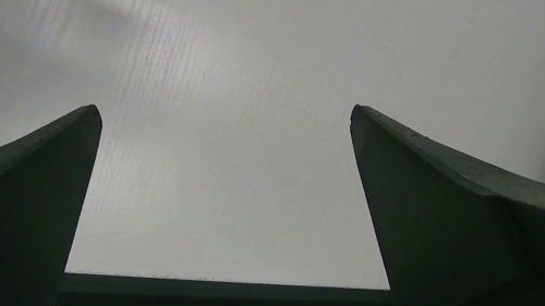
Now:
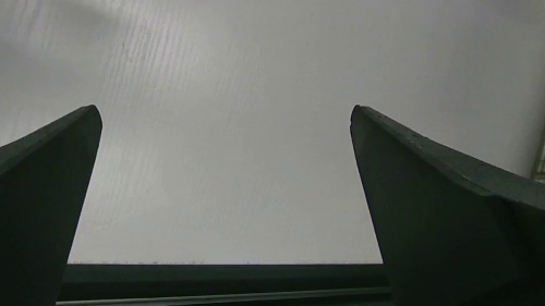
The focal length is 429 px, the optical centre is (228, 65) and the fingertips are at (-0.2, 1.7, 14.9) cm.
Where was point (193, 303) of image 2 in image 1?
out of view
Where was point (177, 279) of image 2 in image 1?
[188, 294]
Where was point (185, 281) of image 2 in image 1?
[196, 297]
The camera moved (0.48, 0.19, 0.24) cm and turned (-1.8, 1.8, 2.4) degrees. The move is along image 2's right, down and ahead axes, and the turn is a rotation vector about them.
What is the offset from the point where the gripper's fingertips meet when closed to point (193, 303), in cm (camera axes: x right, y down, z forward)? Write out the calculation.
Match in image 1: out of view, so can't triangulate
Depth by eye ≈ 31.0 cm
Right of the camera ≈ -2.5 cm
Down from the camera ≈ 17.4 cm
Offset = (right, down, depth) - fingertips = (-2.5, 17.4, 31.0) - (-0.2, 1.7, 14.9) = (-2.3, 15.7, 16.1) cm
Would the fingertips close on that exact spot? no
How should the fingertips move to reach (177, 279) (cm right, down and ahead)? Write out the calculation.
Match in image 1: (188, 294)
Lens distortion: small
With the camera's turn undone = (188, 294) rotated by (1.8, -1.8, -2.4) degrees = (184, 279)
Disparity in x = 184 - 177 = 7 px, too small to triangulate
Depth by eye ≈ 29.8 cm
Right of the camera = (x - centre x) * depth / focal length = (177 - 228) * 29.8 / 429 = -3.5 cm
Down from the camera = (y - centre y) * depth / focal length = (279 - 65) * 29.8 / 429 = 14.9 cm
Offset = (right, down, depth) - fingertips = (-3.5, 14.9, 29.8) - (-0.2, 1.7, 14.9) = (-3.3, 13.2, 14.9) cm
Would the fingertips close on that exact spot? no
